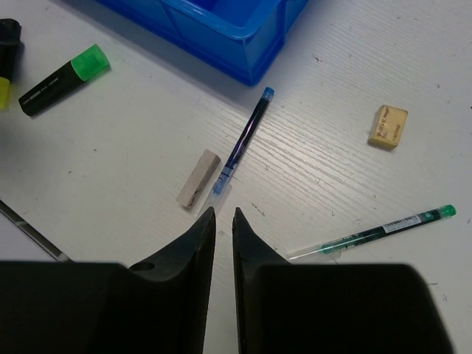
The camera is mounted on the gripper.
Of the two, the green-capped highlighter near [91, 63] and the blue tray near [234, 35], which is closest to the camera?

the blue tray

